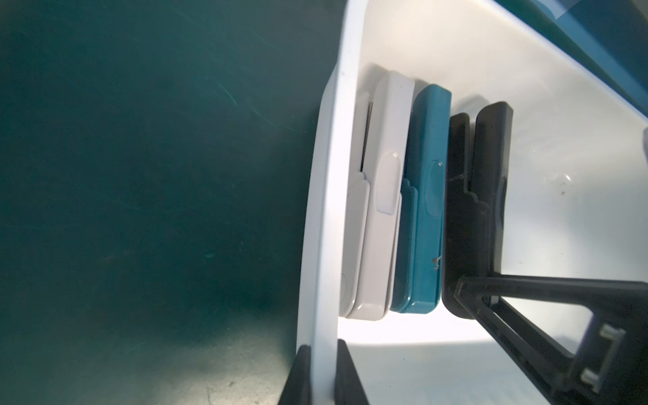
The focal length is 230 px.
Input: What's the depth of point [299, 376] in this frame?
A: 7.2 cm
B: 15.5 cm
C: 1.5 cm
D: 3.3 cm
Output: A
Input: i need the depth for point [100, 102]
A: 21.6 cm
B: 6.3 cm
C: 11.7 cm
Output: C
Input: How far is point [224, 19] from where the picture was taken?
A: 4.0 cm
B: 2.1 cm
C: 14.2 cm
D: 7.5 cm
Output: C
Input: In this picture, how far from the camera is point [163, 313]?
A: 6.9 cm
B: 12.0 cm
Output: B
